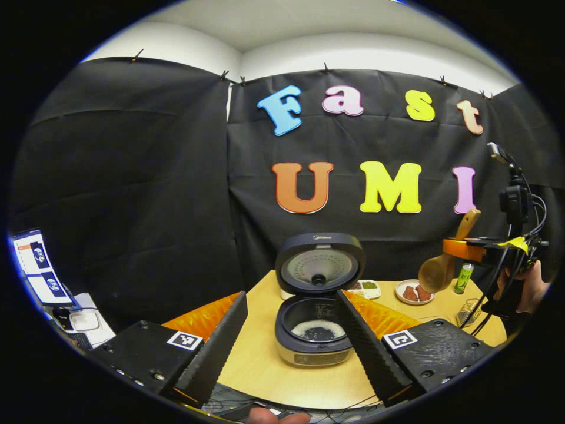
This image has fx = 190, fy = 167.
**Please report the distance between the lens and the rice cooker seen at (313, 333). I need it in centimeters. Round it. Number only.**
41

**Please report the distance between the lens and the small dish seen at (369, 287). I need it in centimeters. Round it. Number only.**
68

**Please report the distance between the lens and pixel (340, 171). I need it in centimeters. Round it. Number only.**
89

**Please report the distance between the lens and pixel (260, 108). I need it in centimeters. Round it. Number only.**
95

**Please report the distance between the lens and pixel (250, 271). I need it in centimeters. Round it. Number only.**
109

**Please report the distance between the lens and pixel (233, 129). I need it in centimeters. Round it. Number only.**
99

